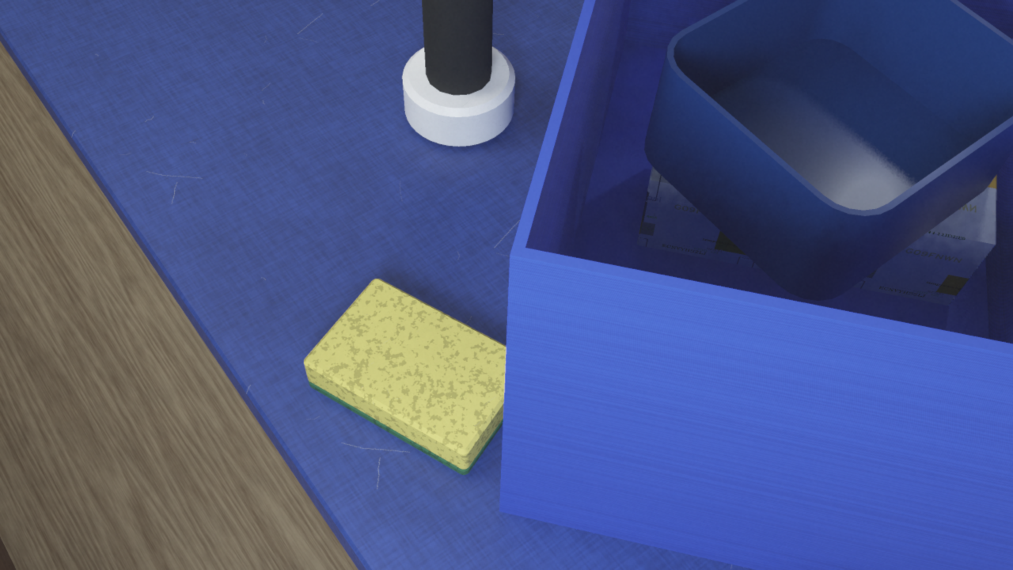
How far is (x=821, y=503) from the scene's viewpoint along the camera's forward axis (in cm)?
46.8

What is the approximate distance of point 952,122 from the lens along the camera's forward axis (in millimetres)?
607

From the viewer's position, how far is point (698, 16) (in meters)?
0.74

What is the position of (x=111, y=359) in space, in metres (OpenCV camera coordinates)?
(-0.634, 0.120, 1.694)

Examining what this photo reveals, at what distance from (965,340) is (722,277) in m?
0.29

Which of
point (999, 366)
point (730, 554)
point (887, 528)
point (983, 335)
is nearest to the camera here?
point (999, 366)

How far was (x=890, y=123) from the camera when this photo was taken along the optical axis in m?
0.61

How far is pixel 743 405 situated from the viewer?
0.42 metres

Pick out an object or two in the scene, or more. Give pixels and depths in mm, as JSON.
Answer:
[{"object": "sponge", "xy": [414, 374], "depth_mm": 572}]

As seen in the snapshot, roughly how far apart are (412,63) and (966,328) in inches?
15.17

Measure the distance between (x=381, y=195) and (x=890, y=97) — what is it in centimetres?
31.7

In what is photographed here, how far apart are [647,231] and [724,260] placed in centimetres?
5.2

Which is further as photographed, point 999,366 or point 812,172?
point 812,172

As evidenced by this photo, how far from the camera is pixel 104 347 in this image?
170.7cm

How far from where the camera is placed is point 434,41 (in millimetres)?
657

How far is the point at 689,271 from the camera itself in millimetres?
647

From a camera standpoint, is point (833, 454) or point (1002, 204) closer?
point (833, 454)

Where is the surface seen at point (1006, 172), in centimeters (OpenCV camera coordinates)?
(30.8, -6.9, 65.1)
